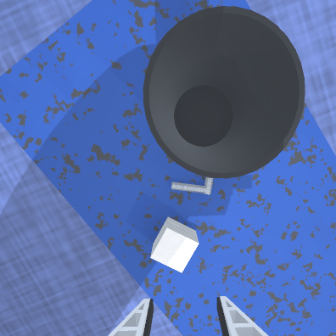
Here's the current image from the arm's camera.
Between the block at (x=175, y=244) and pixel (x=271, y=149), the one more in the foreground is pixel (x=271, y=149).
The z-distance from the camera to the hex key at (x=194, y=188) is 22.2 centimetres.
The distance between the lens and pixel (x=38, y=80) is 22.3 centimetres.
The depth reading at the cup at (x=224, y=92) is 21.2 centimetres.
